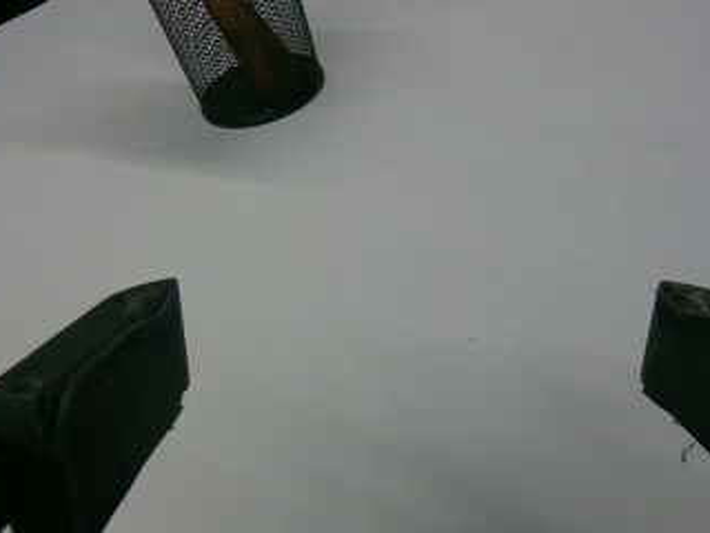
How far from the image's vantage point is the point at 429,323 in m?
0.170

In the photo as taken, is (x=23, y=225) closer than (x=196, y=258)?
No

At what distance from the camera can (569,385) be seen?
0.473 feet

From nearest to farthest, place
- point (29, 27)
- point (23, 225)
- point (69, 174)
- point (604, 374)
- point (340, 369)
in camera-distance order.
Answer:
point (604, 374) < point (340, 369) < point (23, 225) < point (69, 174) < point (29, 27)

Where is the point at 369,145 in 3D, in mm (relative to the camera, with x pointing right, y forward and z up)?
(8, 251, 63)

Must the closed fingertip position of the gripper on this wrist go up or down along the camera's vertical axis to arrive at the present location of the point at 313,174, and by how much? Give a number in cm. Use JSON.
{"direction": "up", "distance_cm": 5.3}

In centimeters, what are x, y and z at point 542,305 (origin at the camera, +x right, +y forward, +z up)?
(6.5, 16.5, -1.3)

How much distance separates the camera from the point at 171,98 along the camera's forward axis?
1.114ft

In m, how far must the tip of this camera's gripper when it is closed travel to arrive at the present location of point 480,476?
0.060

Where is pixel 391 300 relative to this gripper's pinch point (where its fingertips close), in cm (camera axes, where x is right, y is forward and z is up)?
(0.1, 6.8, -0.6)

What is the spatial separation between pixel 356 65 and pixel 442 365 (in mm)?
228

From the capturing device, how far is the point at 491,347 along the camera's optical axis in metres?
0.158

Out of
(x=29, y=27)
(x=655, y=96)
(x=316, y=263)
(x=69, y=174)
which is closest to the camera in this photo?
(x=316, y=263)

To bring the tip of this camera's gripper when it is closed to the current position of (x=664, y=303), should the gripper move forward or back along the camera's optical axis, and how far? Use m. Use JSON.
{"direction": "back", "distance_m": 0.034}

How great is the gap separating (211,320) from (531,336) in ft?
0.393

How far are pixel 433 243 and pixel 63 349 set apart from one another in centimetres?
15.0

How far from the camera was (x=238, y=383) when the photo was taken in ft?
0.557

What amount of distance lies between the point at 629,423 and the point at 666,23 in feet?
0.830

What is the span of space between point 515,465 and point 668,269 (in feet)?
0.294

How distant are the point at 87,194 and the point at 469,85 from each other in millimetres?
224

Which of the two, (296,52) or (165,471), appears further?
(296,52)

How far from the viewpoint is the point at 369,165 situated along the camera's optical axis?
239 mm

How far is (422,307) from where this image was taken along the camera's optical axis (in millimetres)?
175

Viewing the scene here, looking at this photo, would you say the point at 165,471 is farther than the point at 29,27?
No

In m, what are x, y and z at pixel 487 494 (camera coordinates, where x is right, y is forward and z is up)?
(0.036, 0.129, -0.062)

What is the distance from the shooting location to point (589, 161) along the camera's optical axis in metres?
0.208

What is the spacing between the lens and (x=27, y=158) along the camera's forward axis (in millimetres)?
322
